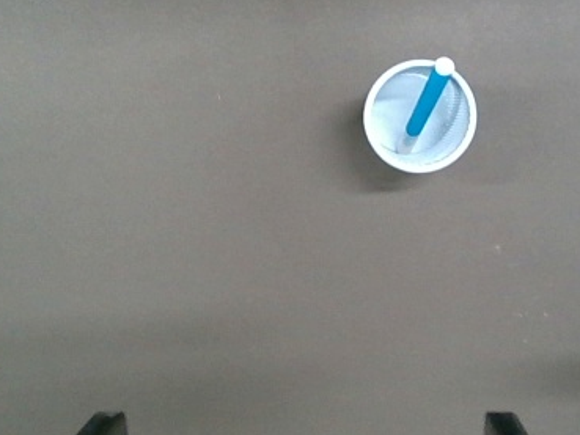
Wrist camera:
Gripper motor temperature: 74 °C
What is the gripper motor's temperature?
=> The gripper motor's temperature is 74 °C.
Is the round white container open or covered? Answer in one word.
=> Open
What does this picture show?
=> It shows a plain greyish-brown surface seen from above, with a round white container holding a blue, pen-like object with a white end, and two dark gripper tips at the bottom edge.
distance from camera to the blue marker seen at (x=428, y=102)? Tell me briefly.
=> It's 492 mm away.
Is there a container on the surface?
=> Yes, there is a container on the surface.
